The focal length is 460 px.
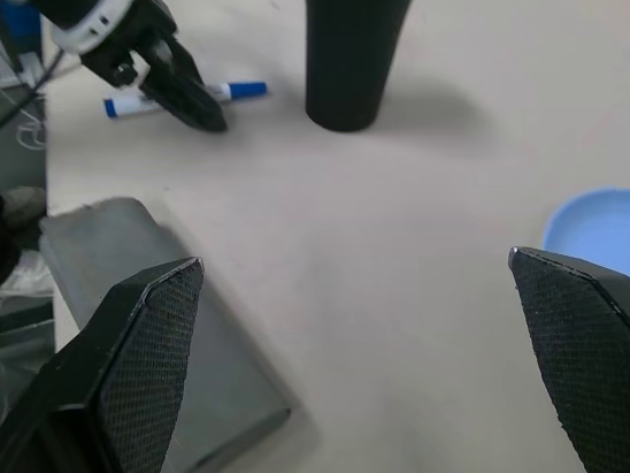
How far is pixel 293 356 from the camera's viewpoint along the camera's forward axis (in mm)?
231

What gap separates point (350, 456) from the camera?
200 millimetres

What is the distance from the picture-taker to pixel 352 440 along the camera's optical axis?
20.5 centimetres

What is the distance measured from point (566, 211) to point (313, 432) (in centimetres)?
20.2

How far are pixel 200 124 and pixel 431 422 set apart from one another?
9.95 inches

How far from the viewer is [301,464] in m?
0.20

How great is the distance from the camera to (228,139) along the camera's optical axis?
33.6 centimetres

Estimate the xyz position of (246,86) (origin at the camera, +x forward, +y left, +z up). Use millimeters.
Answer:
(368, 55, 121)

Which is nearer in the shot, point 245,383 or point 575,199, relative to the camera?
point 245,383

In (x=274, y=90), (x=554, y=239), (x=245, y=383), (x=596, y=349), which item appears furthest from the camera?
(x=274, y=90)

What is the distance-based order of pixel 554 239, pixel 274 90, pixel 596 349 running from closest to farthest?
pixel 596 349 → pixel 554 239 → pixel 274 90

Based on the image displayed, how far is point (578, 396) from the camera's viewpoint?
0.07 m

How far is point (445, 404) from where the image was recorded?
21.5 centimetres

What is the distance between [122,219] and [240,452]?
0.472 feet

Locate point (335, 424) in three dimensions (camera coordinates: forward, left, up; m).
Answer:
(0.209, -0.009, -0.087)

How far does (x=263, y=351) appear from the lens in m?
0.23

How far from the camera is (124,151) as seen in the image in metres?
0.32

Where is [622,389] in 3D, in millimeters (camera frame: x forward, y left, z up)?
(65, -45, -22)

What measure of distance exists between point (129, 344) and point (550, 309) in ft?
0.24

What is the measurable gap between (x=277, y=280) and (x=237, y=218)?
54 millimetres

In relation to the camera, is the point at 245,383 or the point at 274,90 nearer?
the point at 245,383

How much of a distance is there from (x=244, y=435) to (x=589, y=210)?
0.820 ft
